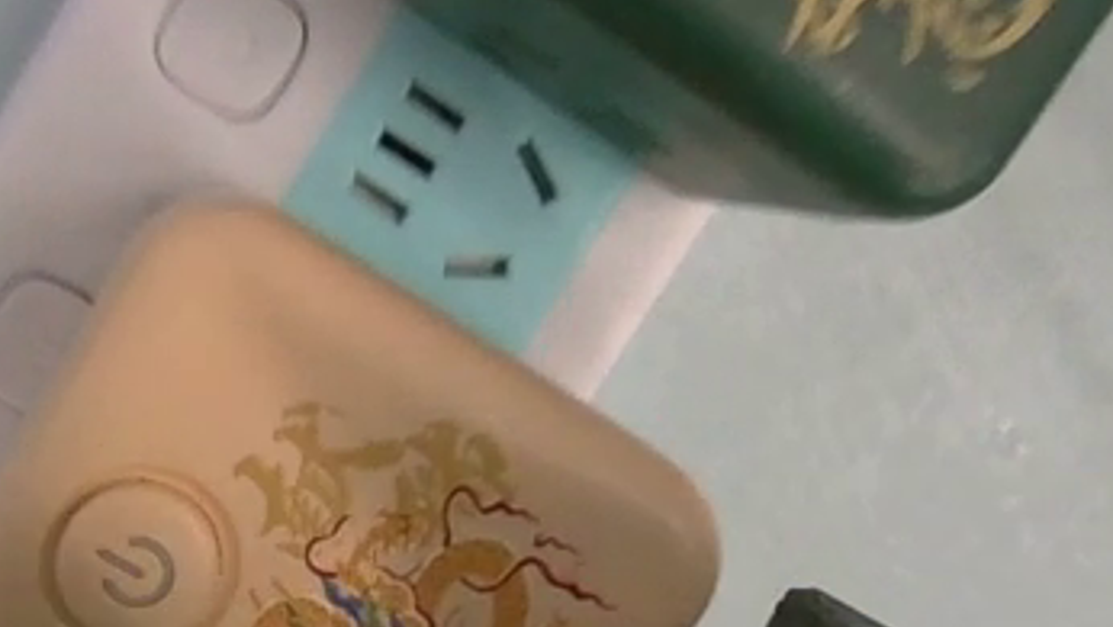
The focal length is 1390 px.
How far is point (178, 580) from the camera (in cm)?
11.1
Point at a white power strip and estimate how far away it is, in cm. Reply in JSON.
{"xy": [213, 36], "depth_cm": 16.7}
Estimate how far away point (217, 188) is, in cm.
17.0
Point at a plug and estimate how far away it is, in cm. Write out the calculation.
Location: (458, 181)
Edge pixels: (343, 109), (580, 258)
Size in pixels = √((580 - 343)² + (258 - 109)²) = 280 px
Physical size ≈ 3.4 cm
Depth = focal length × physical size / size in pixels = 1390 × 3.4 / 280 = 16.9 cm
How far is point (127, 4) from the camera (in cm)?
16.8
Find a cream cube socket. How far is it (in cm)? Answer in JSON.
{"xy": [316, 593], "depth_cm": 11.3}
